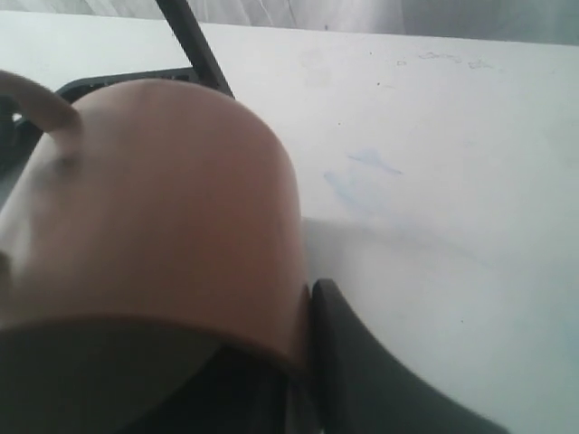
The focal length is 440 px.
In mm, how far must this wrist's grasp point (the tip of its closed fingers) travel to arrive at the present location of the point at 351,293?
231

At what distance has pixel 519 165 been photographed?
367 mm

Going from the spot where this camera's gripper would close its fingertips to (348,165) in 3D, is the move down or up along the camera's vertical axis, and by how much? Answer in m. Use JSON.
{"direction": "up", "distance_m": 0.062}

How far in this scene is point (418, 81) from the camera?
17.10 inches

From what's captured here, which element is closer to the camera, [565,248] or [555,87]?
[565,248]

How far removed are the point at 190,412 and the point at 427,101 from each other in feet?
1.326

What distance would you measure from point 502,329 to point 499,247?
0.062 metres

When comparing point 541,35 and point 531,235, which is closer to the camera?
point 531,235

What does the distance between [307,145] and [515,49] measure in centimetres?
21.9

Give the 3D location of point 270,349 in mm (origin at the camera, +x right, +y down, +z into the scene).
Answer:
(-3, 28, 83)

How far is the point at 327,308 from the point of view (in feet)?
0.320

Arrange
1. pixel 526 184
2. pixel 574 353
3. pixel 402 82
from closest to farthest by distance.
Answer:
1. pixel 574 353
2. pixel 526 184
3. pixel 402 82

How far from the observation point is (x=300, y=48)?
495 millimetres

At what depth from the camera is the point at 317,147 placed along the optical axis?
1.378 ft

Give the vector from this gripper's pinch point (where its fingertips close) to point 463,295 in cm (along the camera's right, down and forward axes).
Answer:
(12.7, 3.8, 20.5)

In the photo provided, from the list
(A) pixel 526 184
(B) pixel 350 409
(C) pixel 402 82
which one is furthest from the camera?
(C) pixel 402 82

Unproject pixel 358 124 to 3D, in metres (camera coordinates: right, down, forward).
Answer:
(0.067, -0.070, 0.423)

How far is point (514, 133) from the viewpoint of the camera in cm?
38.3

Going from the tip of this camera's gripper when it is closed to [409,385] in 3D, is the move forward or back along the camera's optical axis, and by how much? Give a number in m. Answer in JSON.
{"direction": "back", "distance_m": 0.048}

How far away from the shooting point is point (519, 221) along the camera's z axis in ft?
1.129

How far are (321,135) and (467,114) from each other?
13.2 centimetres

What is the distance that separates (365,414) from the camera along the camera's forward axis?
0.207ft

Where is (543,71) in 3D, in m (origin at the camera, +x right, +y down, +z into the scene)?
(0.232, -0.115, 0.410)

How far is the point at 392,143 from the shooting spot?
0.404 metres

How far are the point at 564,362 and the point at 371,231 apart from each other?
155 millimetres

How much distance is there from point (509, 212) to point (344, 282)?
140mm
